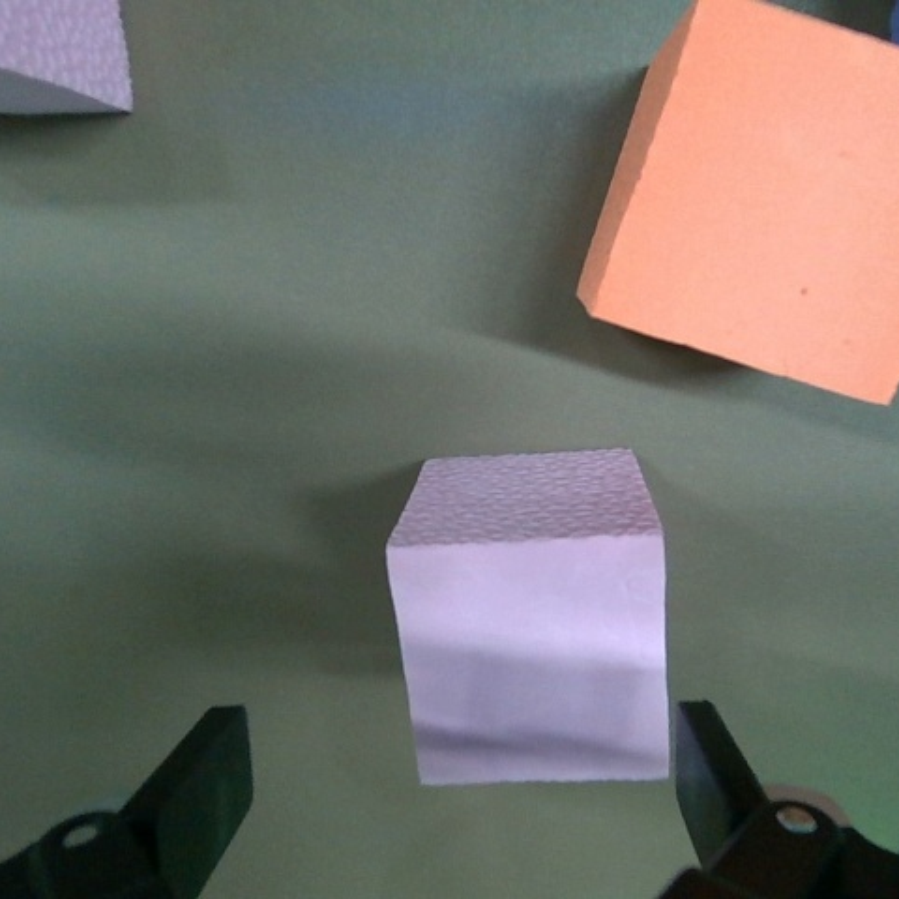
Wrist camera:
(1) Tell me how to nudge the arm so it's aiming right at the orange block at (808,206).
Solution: 2.5 inches right and 4.2 inches up
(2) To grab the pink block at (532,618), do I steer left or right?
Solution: right
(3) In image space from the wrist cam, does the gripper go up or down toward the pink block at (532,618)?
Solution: up
